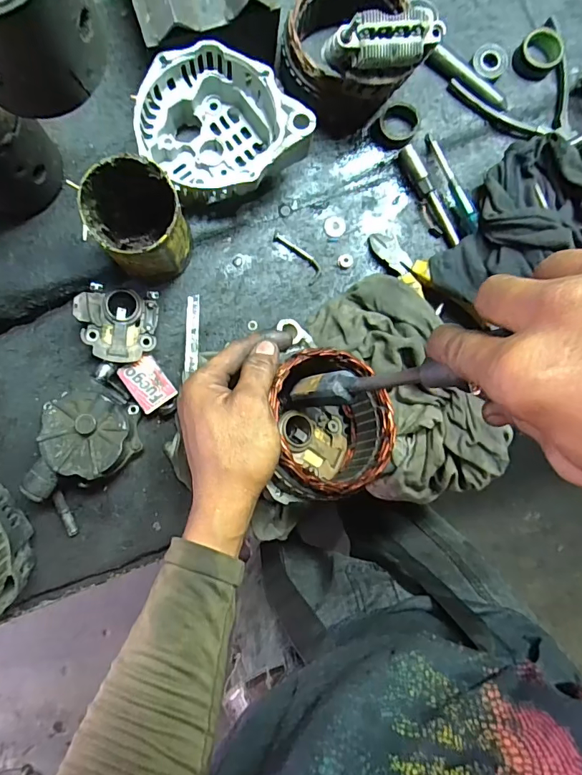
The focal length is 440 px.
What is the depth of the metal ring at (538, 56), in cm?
42.9
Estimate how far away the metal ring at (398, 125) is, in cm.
43.0
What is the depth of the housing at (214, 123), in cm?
40.3
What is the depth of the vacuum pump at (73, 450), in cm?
41.4
